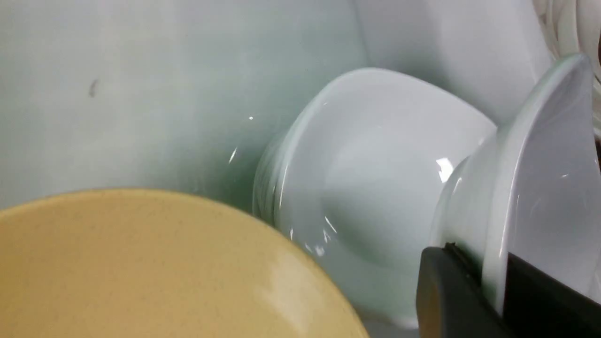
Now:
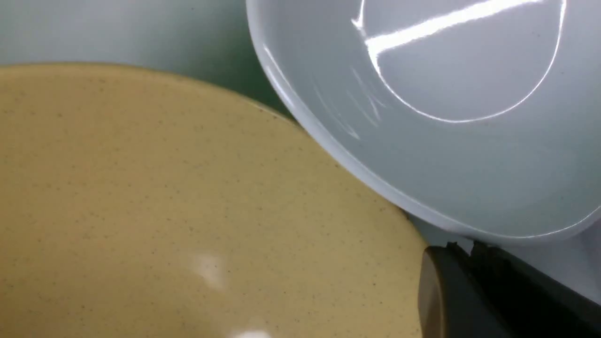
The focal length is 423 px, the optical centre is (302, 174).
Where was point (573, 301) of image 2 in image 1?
on the gripper
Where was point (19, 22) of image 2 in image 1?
[41, 141]
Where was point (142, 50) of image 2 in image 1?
[139, 176]
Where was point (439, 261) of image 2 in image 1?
on the gripper
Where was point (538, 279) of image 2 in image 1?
on the gripper
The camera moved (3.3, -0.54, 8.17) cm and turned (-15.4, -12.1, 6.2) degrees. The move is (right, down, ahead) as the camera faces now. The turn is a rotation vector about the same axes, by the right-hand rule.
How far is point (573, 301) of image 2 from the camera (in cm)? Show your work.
Match in image 1: it moves with the camera, so can't triangulate
Depth by eye ≈ 8.8 cm
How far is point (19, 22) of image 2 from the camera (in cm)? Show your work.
Match in image 1: (41, 141)
Lens distortion: small
Corrected for the turn = (41, 141) rotated by (15.4, 12.1, -6.2) degrees = (135, 54)
Parallax in x = 135 − 19 = 116 px
Pixels from centre = 135 − 302 = -167 px
Depth = (focal length × move right − pixels from centre × move ahead) / parallax = (423 × 3.3 − (-167) × 8.17) / 116 = (1395.9 − (-1364.39)) / 116 = 2760.29 / 116 = 23.8 cm
